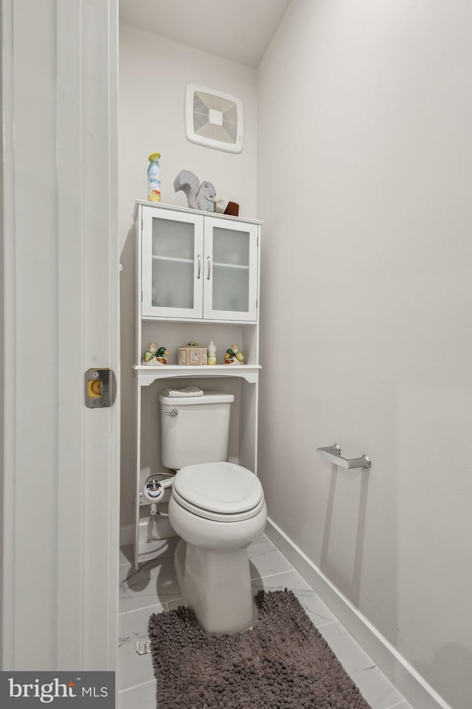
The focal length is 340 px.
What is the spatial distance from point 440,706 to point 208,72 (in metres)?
2.69

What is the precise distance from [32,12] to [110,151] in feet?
0.56

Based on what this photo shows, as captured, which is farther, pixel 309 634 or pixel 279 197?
pixel 279 197

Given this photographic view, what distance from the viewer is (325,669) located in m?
1.02

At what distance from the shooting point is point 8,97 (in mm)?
417

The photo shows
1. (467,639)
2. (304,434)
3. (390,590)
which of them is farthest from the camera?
(304,434)

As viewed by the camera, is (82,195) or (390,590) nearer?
(82,195)

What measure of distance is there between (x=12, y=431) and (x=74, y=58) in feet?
1.58

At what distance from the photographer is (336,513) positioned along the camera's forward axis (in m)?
1.27

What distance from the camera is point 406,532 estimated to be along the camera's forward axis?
980 mm

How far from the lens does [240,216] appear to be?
1.95 meters

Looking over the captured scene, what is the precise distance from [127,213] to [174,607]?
174 cm

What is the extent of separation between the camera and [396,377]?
103cm

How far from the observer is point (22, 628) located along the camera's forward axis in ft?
1.41

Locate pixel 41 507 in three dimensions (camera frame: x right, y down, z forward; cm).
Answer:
(-25, 20, 44)

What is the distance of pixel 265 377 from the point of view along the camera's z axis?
1.84 m

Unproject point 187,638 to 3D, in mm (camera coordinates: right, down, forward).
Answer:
(-159, 933, 1123)

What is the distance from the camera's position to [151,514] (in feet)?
5.24

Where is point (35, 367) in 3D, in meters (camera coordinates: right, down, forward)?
(-0.25, 0.02, 0.43)

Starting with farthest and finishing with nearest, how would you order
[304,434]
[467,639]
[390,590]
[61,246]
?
[304,434] > [390,590] > [467,639] > [61,246]

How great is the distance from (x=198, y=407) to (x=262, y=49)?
193cm

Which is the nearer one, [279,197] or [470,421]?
[470,421]

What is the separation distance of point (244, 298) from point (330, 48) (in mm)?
1035
